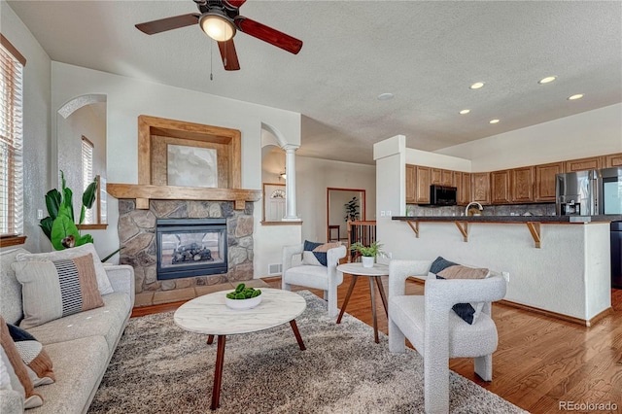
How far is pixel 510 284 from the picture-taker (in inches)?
122

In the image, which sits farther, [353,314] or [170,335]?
[353,314]

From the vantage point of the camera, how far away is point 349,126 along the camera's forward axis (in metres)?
5.18

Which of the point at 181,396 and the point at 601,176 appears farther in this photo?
the point at 601,176

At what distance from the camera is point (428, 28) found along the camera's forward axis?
2.42 m

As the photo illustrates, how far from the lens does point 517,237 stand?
3027mm

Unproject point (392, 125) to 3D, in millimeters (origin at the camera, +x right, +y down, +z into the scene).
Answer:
(1583, -1583, 5152)

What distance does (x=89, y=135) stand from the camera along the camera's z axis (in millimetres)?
4465

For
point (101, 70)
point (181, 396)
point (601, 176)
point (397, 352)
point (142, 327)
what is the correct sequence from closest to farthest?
point (181, 396), point (397, 352), point (142, 327), point (101, 70), point (601, 176)

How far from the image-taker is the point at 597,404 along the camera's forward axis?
4.84ft

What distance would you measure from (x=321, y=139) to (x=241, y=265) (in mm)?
3389

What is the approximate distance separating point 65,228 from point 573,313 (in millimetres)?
5004

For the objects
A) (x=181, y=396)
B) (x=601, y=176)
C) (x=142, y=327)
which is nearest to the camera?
(x=181, y=396)

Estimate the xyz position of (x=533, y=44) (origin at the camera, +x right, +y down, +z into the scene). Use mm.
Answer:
(2202, -1614, 2619)

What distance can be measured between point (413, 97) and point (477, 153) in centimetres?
321

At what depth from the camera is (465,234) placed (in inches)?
139

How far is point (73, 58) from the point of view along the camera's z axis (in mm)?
2979

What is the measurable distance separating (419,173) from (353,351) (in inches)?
165

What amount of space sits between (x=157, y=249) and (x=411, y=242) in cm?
382

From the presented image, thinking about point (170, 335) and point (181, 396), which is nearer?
point (181, 396)

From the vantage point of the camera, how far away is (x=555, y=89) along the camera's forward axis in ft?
11.8

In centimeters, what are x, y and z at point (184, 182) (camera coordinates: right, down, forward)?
(-190, -37, 395)

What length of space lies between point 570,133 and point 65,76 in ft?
24.8
